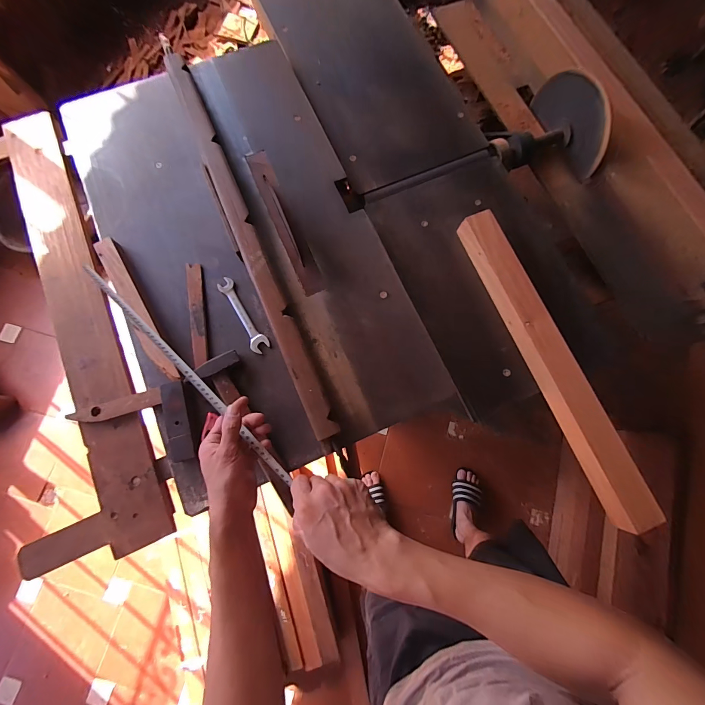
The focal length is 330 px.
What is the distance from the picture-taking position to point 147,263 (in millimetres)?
612

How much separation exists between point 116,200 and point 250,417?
1.798 feet

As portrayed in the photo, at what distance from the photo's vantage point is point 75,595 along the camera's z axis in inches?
45.05

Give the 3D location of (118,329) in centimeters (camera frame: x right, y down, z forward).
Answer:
(-42.8, -4.2, 60.6)

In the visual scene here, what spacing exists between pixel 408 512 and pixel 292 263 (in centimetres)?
106.5

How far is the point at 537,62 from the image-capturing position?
814 mm

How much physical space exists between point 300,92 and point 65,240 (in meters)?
0.57

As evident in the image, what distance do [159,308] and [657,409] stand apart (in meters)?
1.84

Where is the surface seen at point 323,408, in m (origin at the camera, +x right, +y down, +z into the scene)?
(-0.047, 0.089, 0.531)

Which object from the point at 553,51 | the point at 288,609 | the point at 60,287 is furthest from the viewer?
the point at 288,609

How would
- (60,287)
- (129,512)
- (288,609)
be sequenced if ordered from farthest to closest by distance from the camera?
(288,609) > (60,287) > (129,512)

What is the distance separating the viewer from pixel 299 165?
2.145ft

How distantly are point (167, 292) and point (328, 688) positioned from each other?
4.472 ft

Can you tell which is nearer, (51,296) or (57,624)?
(51,296)

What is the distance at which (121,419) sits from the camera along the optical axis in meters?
0.56

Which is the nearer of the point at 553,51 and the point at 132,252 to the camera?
the point at 132,252

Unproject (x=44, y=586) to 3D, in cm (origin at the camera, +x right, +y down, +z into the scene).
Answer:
(-104.7, 79.7, 113.0)

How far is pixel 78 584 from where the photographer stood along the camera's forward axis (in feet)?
3.77

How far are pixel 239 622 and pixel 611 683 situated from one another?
339 mm

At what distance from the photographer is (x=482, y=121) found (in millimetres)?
924

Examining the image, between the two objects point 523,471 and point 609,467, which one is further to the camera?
point 523,471

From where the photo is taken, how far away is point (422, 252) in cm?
69.2

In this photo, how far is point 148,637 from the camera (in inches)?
45.86
